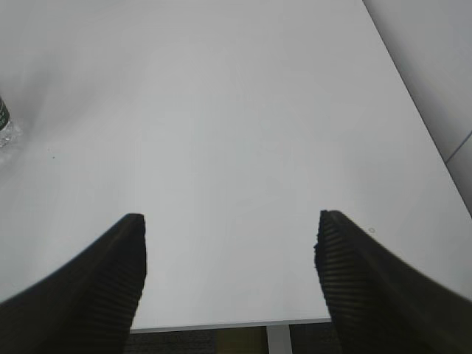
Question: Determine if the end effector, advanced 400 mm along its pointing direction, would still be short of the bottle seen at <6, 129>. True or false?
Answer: false

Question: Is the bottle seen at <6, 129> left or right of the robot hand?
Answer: left

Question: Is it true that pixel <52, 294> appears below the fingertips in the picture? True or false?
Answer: true

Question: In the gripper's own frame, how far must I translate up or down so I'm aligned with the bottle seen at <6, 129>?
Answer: down 68 mm

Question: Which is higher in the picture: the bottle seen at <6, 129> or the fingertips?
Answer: the bottle seen at <6, 129>

